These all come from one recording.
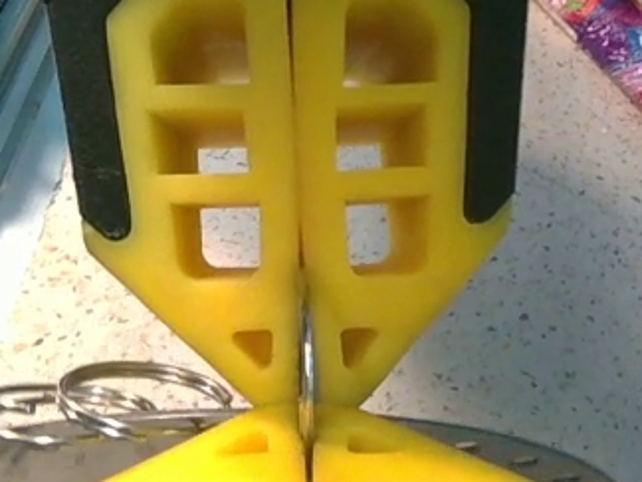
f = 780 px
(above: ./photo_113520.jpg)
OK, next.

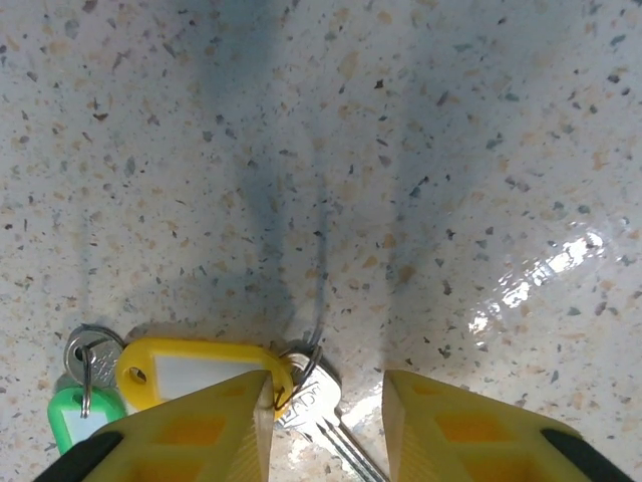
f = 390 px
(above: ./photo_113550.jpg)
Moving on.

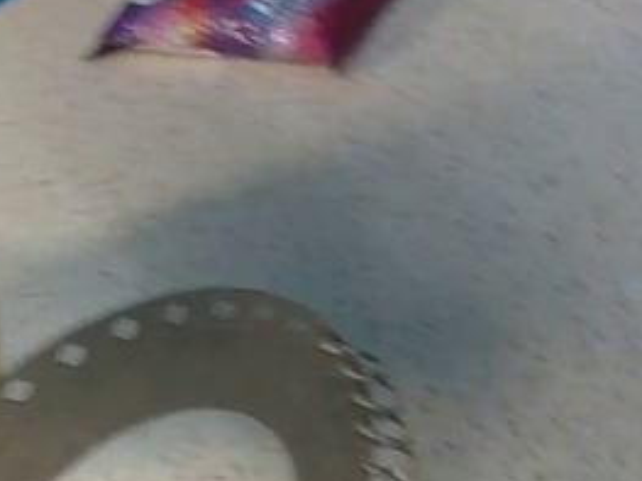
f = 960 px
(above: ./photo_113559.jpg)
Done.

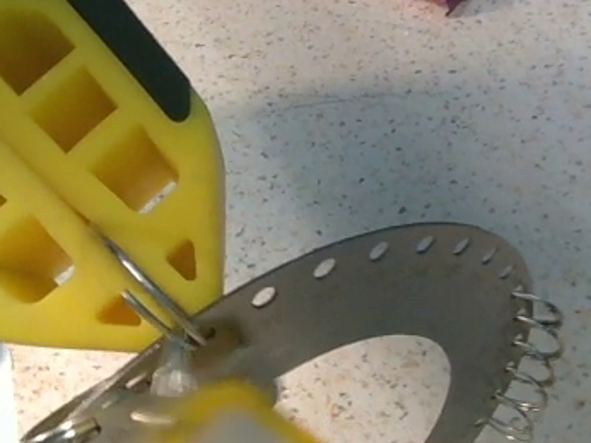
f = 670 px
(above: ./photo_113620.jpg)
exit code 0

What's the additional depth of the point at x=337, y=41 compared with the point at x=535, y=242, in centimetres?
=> about 10.8cm
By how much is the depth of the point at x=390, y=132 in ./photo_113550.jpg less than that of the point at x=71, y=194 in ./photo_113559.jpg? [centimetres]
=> 38.3cm
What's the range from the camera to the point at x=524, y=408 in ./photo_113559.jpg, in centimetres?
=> about 30.4cm
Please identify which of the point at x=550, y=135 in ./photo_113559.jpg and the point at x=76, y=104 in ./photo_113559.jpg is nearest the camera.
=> the point at x=550, y=135 in ./photo_113559.jpg
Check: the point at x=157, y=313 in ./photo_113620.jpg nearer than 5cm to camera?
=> no
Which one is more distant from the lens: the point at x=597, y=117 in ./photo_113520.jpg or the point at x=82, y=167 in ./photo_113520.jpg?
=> the point at x=597, y=117 in ./photo_113520.jpg
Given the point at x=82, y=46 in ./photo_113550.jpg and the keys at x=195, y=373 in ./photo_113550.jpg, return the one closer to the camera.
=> the point at x=82, y=46 in ./photo_113550.jpg
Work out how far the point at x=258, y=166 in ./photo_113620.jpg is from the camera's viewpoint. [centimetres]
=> about 34.7cm
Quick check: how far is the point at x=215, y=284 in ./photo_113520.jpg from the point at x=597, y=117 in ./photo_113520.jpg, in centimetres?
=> about 34.3cm
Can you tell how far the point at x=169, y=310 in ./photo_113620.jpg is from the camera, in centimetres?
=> about 10.2cm
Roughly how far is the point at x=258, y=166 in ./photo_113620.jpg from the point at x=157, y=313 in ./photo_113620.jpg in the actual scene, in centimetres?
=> about 24.8cm
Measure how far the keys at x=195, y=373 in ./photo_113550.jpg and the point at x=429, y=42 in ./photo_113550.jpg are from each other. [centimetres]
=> about 9.8cm
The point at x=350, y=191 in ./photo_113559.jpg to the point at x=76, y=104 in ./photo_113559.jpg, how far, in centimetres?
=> about 19.1cm
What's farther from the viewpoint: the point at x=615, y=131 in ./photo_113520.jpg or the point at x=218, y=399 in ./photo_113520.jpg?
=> the point at x=615, y=131 in ./photo_113520.jpg
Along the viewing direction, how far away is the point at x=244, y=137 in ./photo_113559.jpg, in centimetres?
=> about 45.4cm
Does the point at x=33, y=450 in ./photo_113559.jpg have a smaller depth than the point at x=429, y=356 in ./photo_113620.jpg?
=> yes
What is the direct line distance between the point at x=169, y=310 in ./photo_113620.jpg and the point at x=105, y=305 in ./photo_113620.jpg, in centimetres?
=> about 0.9cm
